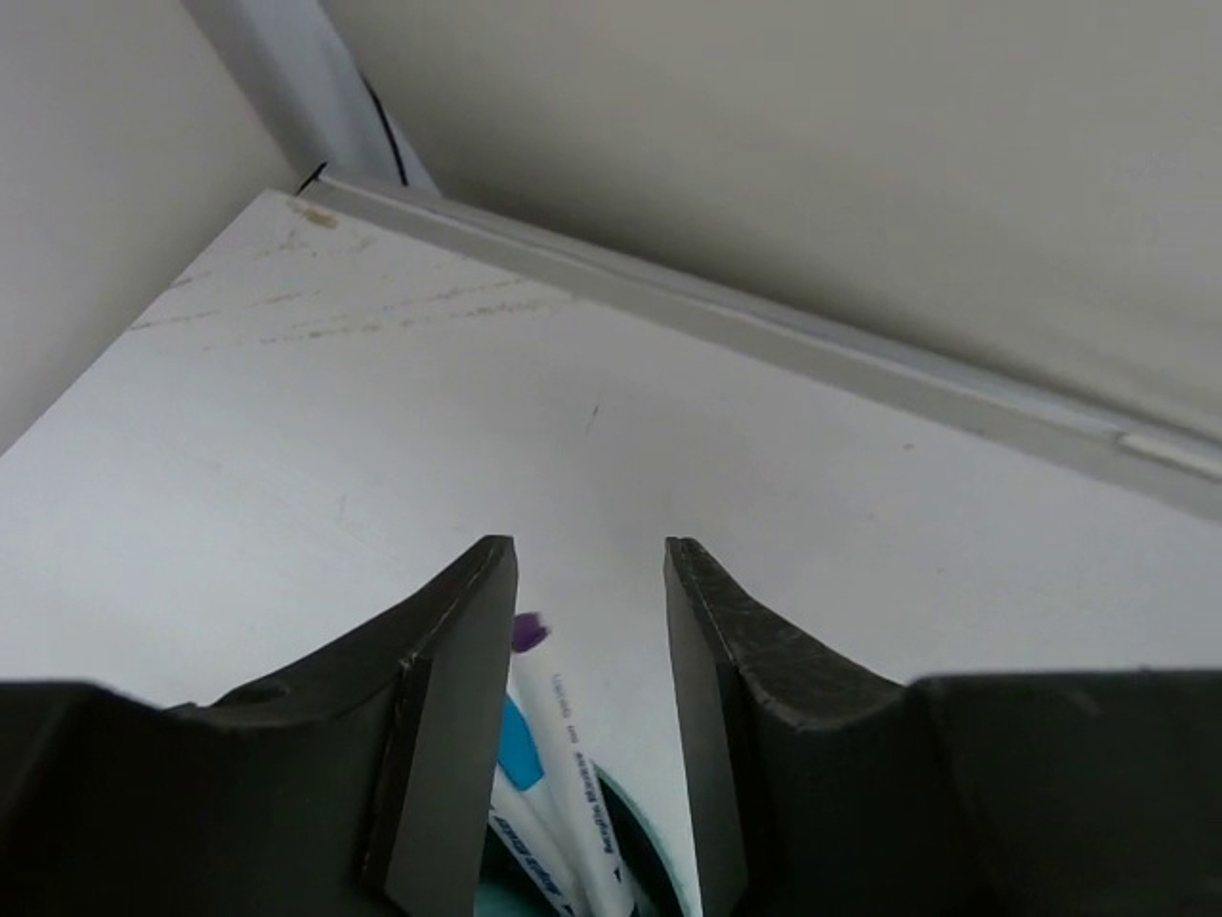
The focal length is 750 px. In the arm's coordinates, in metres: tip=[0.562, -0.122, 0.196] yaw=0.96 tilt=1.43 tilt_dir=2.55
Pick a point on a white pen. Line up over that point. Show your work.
White pen: at (575, 788)
Spot straight below the gripper: (646, 735)
Error right in the picture ≈ -0.014 m
Error up in the picture ≈ -0.032 m
Picture right, in the arm's axes = (cos(yaw), sin(yaw)) = (cos(0.96), sin(0.96)) = (0.574, 0.819)
Picture up, in the arm's axes = (-sin(yaw), cos(yaw)) = (-0.819, 0.574)
Move = error right * picture right + error up * picture up = -0.014 * (0.574, 0.819) + (-0.032) * (-0.819, 0.574) = (0.018, -0.030) m
New position = tip + move = (0.562, -0.122) + (0.018, -0.030) = (0.580, -0.152) m
Distance to move = sqrt(0.018^2 + (-0.030)^2) = 0.035 m
Already lined up (within 0.02 m)? 0.035 >= 0.02, so no
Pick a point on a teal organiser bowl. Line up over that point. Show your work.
Teal organiser bowl: at (503, 868)
Spot straight below the gripper: (646, 735)
Error right in the picture ≈ -0.035 m
Error up in the picture ≈ -0.051 m
Picture right, in the arm's axes = (cos(yaw), sin(yaw)) = (cos(0.96), sin(0.96)) = (0.574, 0.819)
Picture up, in the arm's axes = (-sin(yaw), cos(yaw)) = (-0.819, 0.574)
Move = error right * picture right + error up * picture up = -0.035 * (0.574, 0.819) + (-0.051) * (-0.819, 0.574) = (0.022, -0.058) m
New position = tip + move = (0.562, -0.122) + (0.022, -0.058) = (0.584, -0.180) m
Distance to move = sqrt(0.022^2 + (-0.058)^2) = 0.062 m
Already lined up (within 0.02 m)? 0.062 >= 0.02, so no
